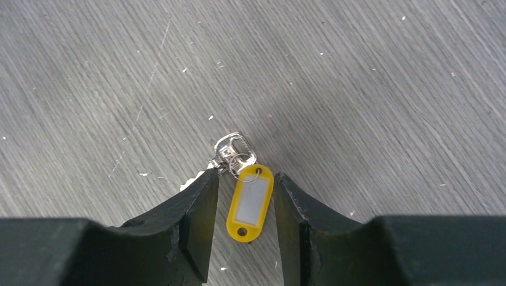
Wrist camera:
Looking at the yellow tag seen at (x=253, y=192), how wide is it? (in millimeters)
Approx. 21 millimeters.

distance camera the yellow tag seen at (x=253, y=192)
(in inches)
Approx. 6.0 inches.

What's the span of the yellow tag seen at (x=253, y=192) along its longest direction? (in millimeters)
Approx. 47 millimeters.

